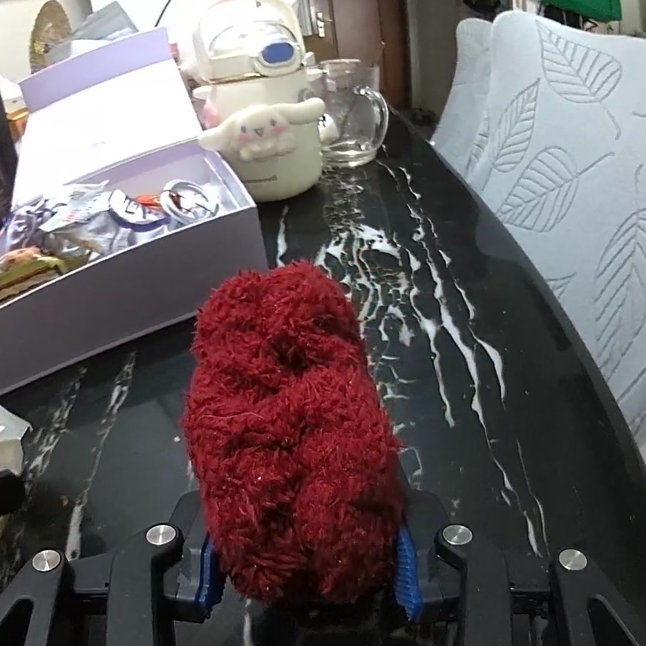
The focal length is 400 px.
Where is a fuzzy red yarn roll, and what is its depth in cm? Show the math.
Pixel: (290, 441)
Opposite edges: (193, 463), (386, 414)
Size in pixels = sqrt((386 - 193)**2 + (463 - 414)**2) = 199 px
Physical size ~ 4.2 cm
Distance = focal length * physical size / size in pixels = 400 * 4.2 / 199 = 8.4 cm
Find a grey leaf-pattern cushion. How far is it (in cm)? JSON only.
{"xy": [569, 115], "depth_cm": 29.2}
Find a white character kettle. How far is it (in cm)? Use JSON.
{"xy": [261, 109], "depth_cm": 25.6}
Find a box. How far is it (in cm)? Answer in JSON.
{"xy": [111, 113], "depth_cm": 36.8}
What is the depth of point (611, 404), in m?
0.161
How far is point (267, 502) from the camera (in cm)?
7.1
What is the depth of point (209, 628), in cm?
11.7
